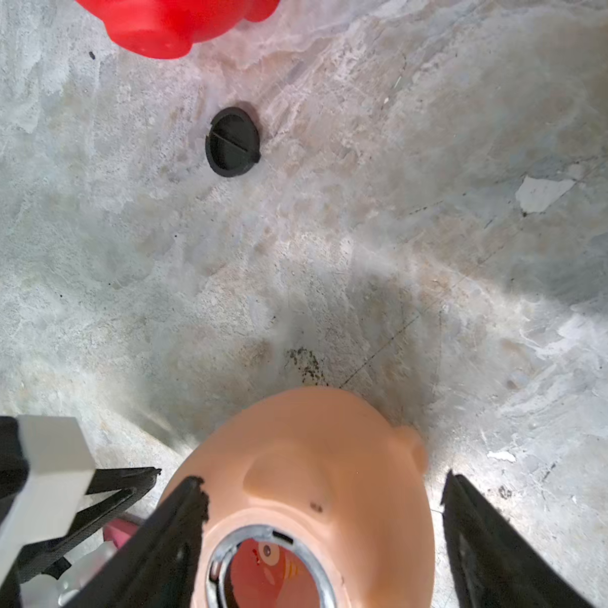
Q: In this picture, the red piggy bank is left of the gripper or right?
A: left
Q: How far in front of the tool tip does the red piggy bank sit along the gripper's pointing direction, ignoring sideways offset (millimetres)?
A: roughly 110 millimeters
